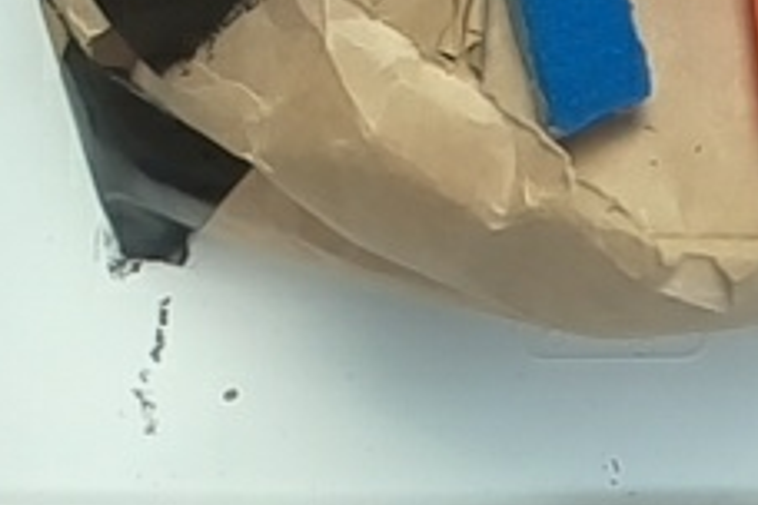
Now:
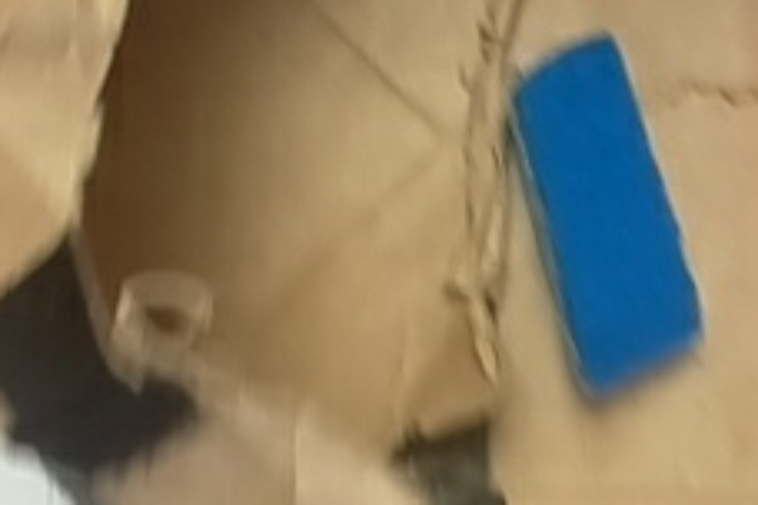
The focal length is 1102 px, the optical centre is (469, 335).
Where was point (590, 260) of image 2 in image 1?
[556, 25]
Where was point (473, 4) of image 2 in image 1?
out of view
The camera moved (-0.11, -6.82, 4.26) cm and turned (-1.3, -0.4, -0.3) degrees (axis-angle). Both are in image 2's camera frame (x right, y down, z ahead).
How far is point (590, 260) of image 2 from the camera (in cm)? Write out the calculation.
Same point in image 1: (556, 25)
Lens distortion: small
Without the rotation = (556, 25) rotated by (1.3, 0.4, 0.3) degrees = (566, -2)
Shift in y = -2 - 260 = -262 px
Pixels from centre = -2 - 335 = -337 px
Depth = (focal length * move down - pixels from centre * move ahead) / shift = (1102 * (-6.82) - (-337) * 4.26) / (-262) = (-7515.64 - (-1435.62)) / (-262) = -6080.02 / (-262) = 23.2 cm
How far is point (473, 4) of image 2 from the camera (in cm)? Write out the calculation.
Same point in image 1: out of view, so can't triangulate
Estimated depth ≈ 25.1 cm
